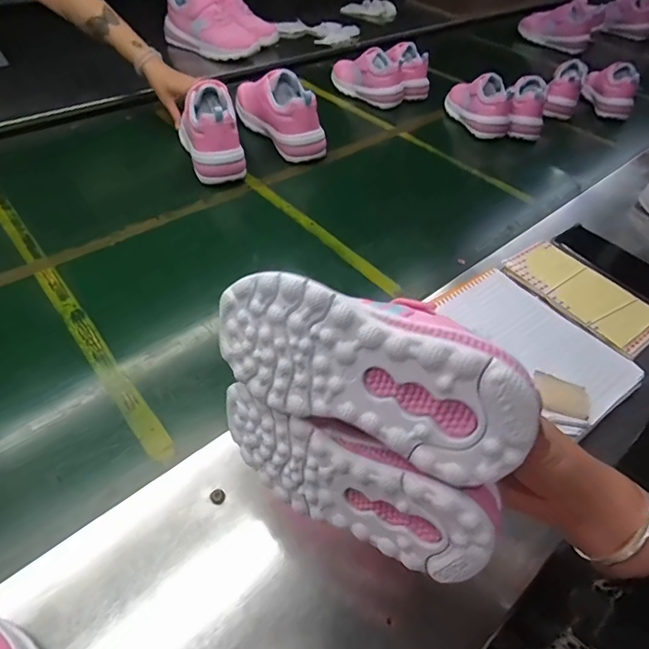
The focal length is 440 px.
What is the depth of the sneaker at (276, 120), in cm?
82.4
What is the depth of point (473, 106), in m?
0.89
